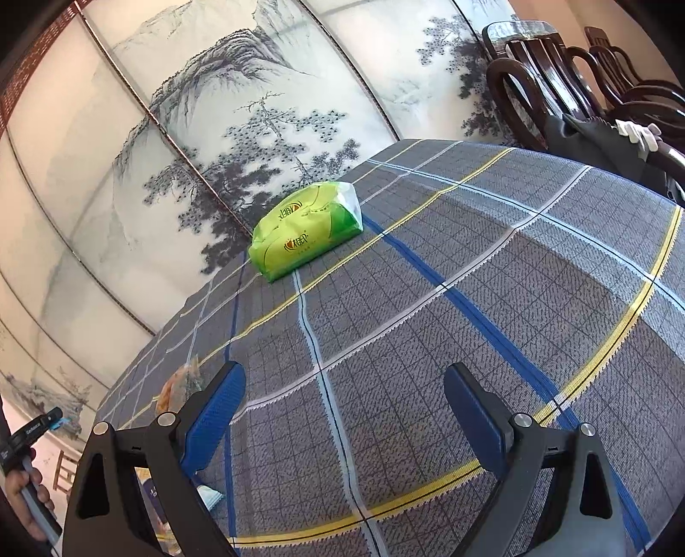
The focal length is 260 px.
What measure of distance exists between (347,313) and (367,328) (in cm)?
2.8

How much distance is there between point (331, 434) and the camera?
14.0cm

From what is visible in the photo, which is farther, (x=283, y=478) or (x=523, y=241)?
(x=523, y=241)

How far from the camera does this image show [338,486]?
0.112 m

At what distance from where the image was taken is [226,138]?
515mm

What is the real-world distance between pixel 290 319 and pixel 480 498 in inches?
8.36

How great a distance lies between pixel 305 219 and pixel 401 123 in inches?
22.88

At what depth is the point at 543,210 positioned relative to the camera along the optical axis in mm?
159

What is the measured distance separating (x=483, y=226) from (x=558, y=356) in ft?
0.412

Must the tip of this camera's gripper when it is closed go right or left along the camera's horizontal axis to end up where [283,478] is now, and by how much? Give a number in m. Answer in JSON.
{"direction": "left", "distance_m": 0.039}

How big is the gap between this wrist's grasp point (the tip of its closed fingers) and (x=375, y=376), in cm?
3.4

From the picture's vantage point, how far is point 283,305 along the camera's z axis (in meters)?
0.275

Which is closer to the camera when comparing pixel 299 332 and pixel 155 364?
pixel 299 332

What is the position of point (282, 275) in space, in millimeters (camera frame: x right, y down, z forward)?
(-76, -19, 320)

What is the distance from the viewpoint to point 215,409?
0.078m

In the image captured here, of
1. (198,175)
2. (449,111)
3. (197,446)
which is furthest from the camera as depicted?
(449,111)

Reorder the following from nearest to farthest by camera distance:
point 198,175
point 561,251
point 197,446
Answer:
point 197,446
point 561,251
point 198,175

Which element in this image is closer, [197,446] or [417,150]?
[197,446]

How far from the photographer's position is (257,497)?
0.127 m

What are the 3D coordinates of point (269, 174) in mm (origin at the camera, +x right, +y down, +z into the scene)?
(-186, -291, 597)

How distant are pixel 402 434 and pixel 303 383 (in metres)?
0.087

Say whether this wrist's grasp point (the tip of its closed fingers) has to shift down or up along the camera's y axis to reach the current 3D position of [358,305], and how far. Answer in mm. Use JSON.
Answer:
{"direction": "up", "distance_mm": 24}

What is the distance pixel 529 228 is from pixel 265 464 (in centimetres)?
25.1

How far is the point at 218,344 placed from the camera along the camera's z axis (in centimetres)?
29.8

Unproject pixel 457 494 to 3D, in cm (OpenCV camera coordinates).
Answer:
(5.0, 8.9, 8.2)

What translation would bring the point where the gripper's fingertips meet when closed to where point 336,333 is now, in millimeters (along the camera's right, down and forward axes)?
(-7, -3, 71)

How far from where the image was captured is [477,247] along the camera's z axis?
177 mm
